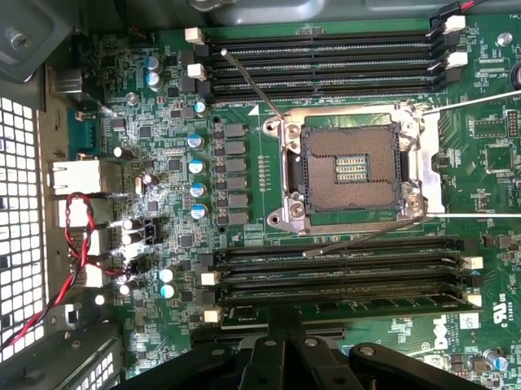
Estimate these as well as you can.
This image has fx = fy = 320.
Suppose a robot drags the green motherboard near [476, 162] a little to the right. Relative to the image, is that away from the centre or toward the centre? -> away from the centre
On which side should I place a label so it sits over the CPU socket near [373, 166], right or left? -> right
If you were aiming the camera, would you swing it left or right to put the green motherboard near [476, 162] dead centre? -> right
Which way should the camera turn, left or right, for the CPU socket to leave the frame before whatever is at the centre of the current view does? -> left
